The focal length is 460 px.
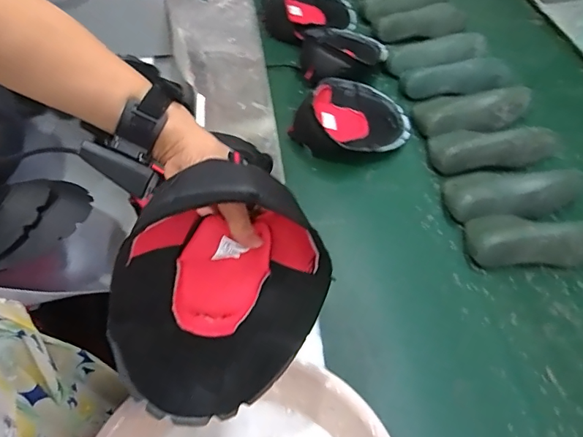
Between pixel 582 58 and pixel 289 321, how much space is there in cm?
116.5

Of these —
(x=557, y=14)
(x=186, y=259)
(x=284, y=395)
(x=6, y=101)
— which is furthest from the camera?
(x=557, y=14)

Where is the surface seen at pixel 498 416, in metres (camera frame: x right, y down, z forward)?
(0.278, 0.266, 0.622)

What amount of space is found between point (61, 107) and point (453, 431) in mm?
595

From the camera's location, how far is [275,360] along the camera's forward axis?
1.412 feet

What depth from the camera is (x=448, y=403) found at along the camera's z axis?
24.95 inches

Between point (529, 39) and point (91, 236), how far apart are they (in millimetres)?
1221

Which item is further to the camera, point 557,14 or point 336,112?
point 557,14

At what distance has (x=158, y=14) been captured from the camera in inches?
39.10

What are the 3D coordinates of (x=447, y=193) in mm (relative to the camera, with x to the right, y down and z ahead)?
(285, -46, 844)

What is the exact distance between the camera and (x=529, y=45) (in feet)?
4.07

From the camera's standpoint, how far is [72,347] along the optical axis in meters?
0.55

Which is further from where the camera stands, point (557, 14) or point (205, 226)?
point (557, 14)

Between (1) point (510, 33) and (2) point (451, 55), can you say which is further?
(1) point (510, 33)

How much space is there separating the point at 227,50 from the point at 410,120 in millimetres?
470

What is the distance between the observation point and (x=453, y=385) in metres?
0.65

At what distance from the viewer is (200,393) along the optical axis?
1.406 ft

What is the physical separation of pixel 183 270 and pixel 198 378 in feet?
0.36

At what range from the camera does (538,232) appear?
742mm

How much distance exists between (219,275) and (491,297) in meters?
0.51

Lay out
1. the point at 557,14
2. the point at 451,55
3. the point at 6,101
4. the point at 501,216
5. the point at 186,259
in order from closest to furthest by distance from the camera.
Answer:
1. the point at 186,259
2. the point at 6,101
3. the point at 501,216
4. the point at 451,55
5. the point at 557,14

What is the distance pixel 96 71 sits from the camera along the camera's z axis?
0.38 metres

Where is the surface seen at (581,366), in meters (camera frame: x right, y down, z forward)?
(0.423, 0.216, 0.676)
